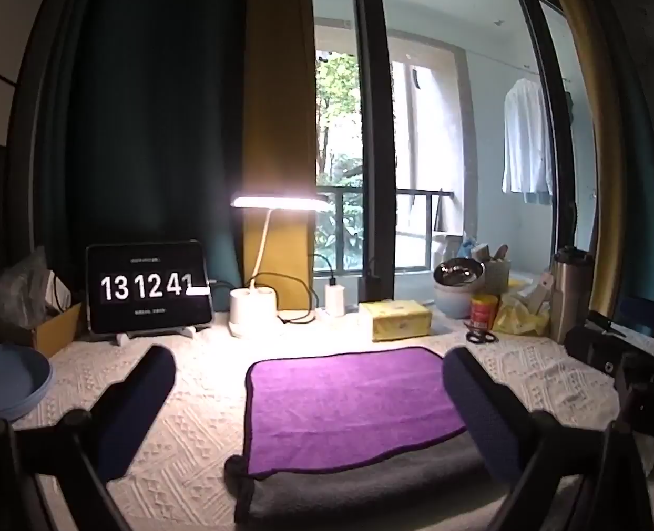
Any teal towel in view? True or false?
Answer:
false
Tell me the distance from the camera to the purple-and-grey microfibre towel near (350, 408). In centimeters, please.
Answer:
roughly 35.6 cm
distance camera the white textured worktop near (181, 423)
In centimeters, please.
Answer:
roughly 30.6 cm
